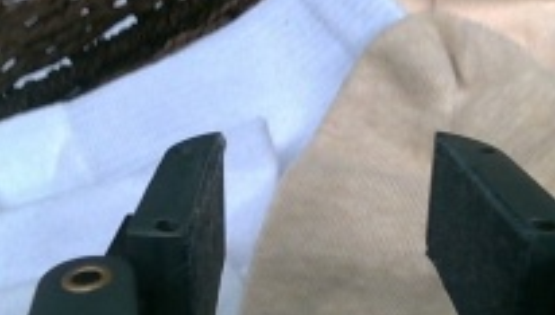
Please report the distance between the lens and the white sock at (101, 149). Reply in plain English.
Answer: 6.6 inches or so.
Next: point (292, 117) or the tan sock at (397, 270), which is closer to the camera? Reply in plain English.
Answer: The tan sock at (397, 270), I think.
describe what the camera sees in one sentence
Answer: Two dark gripper fingers are over tan and white fabric items that look like socks, with a dark brown, white-flecked surface in the top left corner.
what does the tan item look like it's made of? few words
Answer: Soft knit fabric
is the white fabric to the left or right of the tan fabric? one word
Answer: Left
